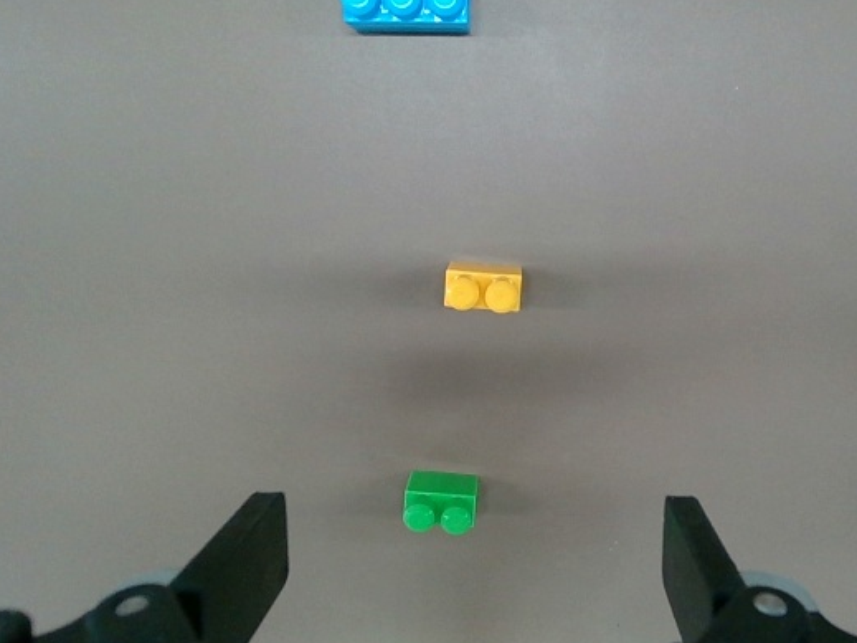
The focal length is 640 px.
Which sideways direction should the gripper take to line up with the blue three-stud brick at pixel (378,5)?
left
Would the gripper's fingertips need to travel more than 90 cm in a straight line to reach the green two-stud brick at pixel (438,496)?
no
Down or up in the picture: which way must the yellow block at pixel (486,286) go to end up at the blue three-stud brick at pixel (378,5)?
up
